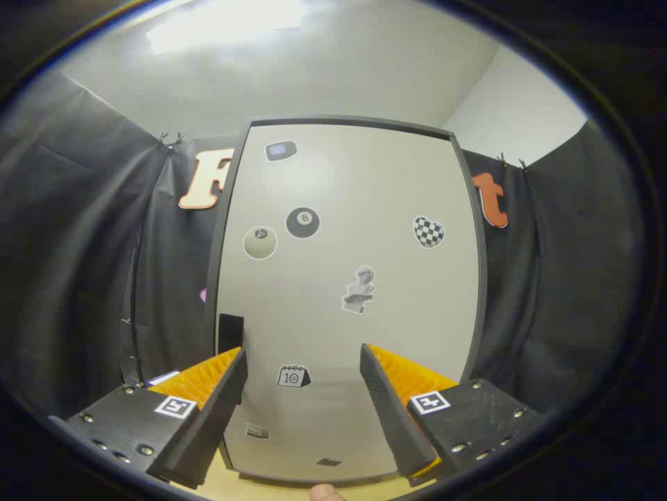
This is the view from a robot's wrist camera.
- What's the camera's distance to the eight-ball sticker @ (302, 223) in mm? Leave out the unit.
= 271
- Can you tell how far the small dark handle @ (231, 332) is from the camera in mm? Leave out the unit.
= 228
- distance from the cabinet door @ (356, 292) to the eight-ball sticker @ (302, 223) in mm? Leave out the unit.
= 113
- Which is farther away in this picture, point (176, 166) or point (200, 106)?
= point (200, 106)
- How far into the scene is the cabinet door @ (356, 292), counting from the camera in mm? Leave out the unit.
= 254
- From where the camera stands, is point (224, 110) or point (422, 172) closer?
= point (422, 172)
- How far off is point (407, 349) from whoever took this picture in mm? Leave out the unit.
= 241
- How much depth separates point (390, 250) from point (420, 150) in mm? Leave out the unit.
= 47
